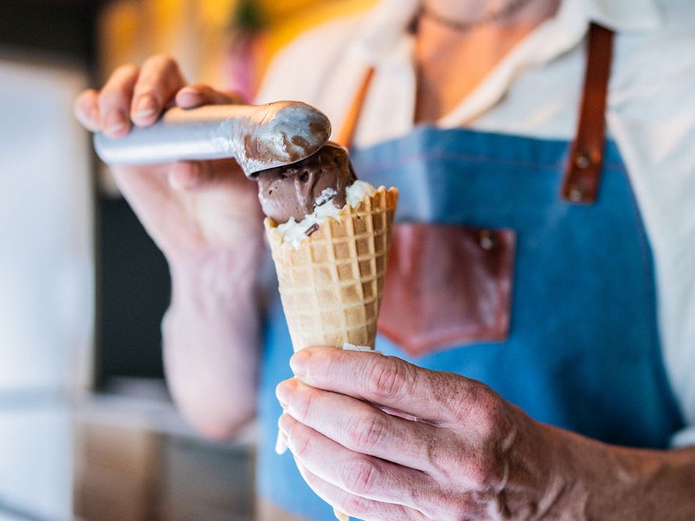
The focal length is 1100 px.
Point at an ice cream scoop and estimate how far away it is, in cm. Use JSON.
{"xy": [224, 137], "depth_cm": 47.3}
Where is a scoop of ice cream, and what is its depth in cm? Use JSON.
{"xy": [306, 184], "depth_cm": 50.2}
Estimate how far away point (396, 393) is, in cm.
48.8
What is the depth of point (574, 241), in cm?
73.8
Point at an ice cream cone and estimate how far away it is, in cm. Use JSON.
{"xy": [337, 278], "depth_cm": 53.4}
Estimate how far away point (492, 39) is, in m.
0.789
